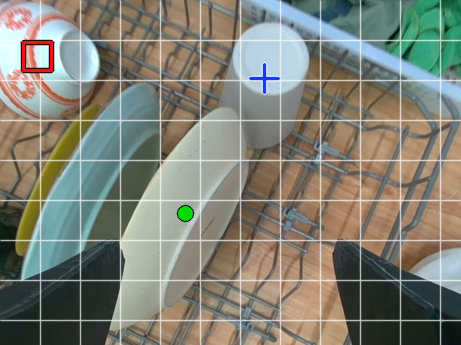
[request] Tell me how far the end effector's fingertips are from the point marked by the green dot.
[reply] 9.3 centimeters
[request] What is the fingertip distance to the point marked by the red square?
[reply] 28.6 centimeters
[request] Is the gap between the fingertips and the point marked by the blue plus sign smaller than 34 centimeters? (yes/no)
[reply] yes
